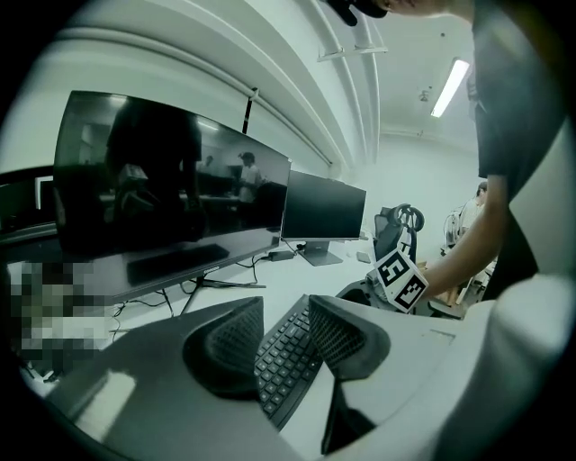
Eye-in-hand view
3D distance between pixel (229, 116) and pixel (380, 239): 142.7 centimetres
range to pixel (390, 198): 248.5 centimetres
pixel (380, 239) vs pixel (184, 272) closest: pixel (184, 272)
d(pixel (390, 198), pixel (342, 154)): 149.1 centimetres
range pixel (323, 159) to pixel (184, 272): 211.1 centimetres
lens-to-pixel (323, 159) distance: 186.7 centimetres
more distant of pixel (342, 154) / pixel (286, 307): pixel (342, 154)
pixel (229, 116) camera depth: 62.8 centimetres
